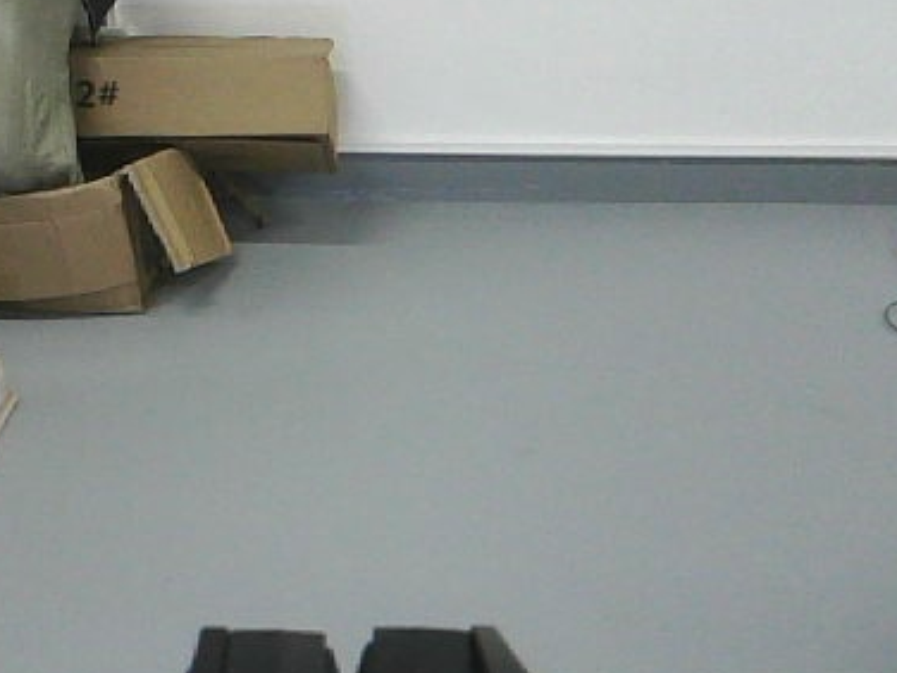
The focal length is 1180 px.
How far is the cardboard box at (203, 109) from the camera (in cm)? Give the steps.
Actual span ≈ 24.6 cm
Edge pixels: (203, 39), (203, 165)
Span in pixels = 165 − 39 = 126 px
Depth = focal length × actual span ÷ span in pixels = 1180 × 24.6 ÷ 126 = 230.4 cm
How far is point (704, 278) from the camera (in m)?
2.231
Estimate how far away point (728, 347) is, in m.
2.005
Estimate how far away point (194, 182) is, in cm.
223.7
